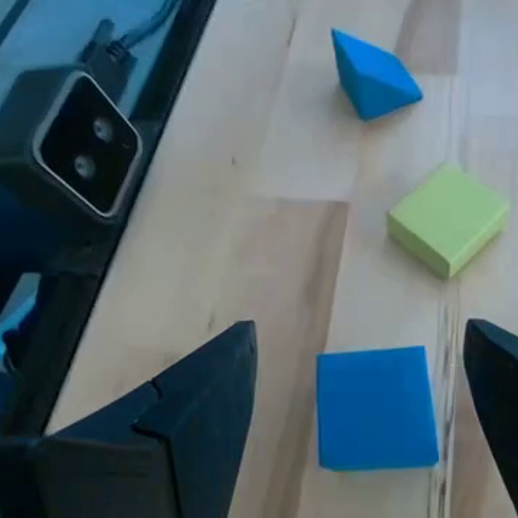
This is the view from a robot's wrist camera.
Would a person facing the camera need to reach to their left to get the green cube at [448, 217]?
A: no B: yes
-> B
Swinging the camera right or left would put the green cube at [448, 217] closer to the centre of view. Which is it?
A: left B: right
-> B
